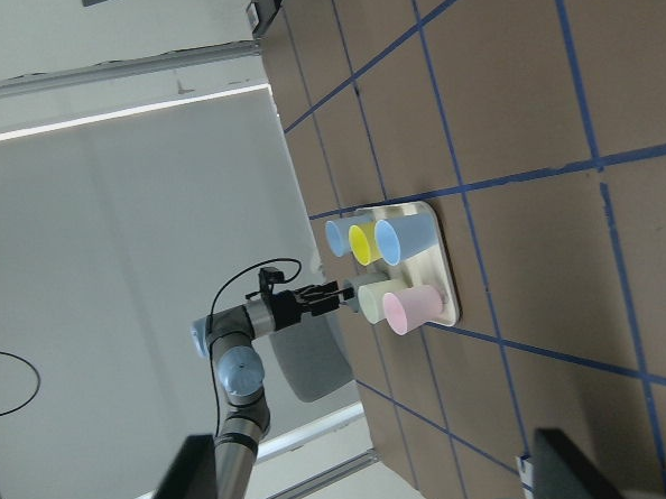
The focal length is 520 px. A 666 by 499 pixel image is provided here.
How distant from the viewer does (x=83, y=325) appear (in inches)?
92.31

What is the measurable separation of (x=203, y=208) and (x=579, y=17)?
219.4 cm

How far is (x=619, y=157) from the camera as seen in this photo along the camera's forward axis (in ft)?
1.695

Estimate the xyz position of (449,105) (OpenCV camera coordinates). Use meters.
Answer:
(0.163, -0.202, 0.738)

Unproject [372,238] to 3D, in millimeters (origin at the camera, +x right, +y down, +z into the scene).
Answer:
(71, -20, 930)

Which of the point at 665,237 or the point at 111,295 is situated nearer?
the point at 665,237

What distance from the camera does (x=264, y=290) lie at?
1.024m

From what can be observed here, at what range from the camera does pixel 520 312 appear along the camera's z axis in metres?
0.727

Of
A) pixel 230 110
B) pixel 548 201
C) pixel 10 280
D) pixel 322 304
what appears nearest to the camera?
pixel 548 201

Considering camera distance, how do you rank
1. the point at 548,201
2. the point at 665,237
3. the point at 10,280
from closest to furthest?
the point at 665,237 → the point at 548,201 → the point at 10,280

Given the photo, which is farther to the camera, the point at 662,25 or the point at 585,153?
the point at 585,153

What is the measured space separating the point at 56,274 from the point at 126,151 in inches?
24.83

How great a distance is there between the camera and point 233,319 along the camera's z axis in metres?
0.984

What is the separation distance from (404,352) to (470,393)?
225mm

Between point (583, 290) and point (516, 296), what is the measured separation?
0.401 ft

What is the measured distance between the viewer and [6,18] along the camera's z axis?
224.4 cm

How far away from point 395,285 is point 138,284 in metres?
1.754

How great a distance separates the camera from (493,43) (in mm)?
625

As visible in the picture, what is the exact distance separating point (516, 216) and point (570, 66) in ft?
0.665

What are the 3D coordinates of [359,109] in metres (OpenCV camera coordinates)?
(0.049, -0.263, 0.983)

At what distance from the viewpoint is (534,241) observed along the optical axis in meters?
0.661

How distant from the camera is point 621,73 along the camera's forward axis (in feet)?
1.605

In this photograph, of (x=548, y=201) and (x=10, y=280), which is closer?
(x=548, y=201)
